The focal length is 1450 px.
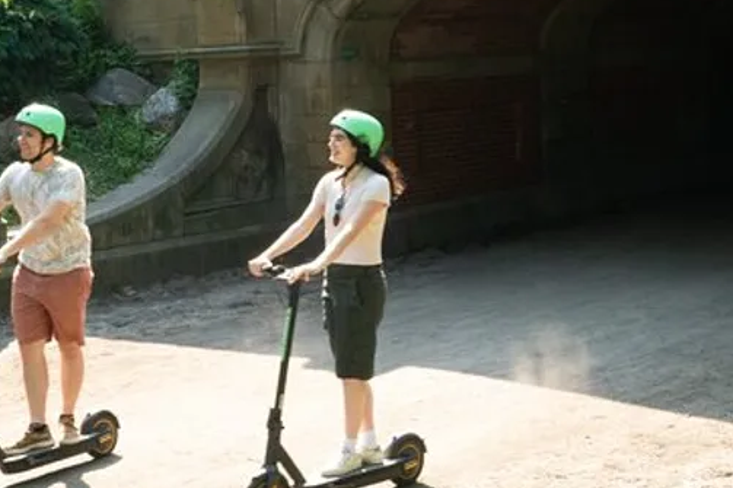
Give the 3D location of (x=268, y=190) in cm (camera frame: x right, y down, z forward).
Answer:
(-101, -56, 1495)

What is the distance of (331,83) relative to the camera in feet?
48.2

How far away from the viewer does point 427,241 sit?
1616 centimetres

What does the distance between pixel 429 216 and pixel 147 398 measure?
711 centimetres

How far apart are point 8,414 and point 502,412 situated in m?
3.15

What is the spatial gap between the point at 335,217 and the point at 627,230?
1064cm

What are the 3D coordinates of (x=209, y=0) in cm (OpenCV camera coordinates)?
(-161, -249, 1466)

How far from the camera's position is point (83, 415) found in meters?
8.16

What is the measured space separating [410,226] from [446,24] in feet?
7.62

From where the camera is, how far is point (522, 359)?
34.2ft

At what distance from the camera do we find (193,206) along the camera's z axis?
1401 centimetres

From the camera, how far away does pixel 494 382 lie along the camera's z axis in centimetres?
968

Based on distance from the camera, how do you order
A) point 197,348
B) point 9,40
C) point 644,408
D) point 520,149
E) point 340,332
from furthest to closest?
point 520,149 → point 9,40 → point 197,348 → point 644,408 → point 340,332

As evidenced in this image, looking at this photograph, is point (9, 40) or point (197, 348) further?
point (9, 40)

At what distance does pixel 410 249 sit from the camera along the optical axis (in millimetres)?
15894

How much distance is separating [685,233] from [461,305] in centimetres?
487

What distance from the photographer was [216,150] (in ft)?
46.7

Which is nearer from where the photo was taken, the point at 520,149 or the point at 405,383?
the point at 405,383

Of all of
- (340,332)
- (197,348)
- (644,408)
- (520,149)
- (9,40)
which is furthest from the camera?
(520,149)

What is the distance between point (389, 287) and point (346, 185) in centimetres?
702

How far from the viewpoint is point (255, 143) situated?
48.5 ft

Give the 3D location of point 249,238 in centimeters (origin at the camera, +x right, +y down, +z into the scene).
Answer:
(-118, -6, 1460)

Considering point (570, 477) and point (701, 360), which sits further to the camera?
point (701, 360)
